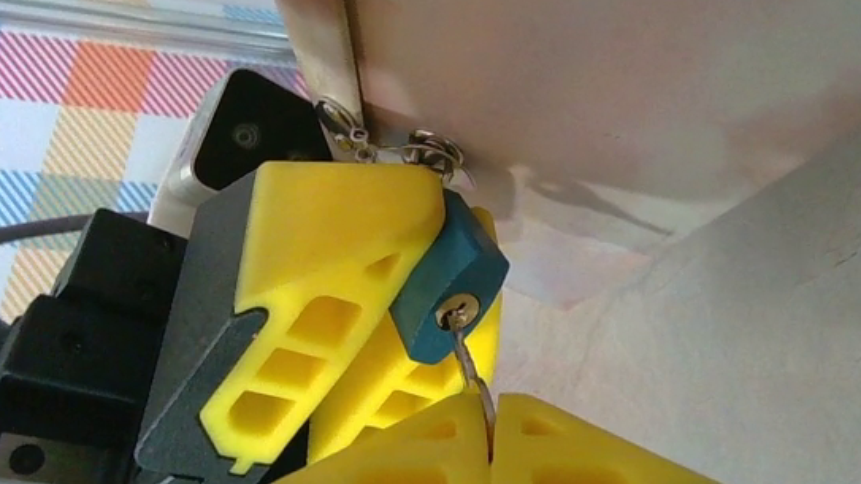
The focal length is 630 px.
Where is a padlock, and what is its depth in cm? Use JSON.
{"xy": [451, 270], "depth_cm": 10.7}
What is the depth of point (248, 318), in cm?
10.4
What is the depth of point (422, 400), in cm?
12.9
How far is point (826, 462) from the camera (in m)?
0.179
